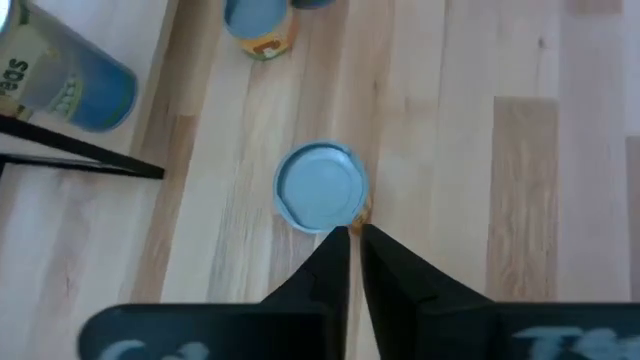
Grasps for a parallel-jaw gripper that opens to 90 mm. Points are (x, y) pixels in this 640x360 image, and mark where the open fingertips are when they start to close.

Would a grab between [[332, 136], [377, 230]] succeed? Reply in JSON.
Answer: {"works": true}

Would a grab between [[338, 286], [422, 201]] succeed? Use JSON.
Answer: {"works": false, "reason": "misses"}

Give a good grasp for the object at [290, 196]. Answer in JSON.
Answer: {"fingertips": [[288, 233], [366, 152]]}

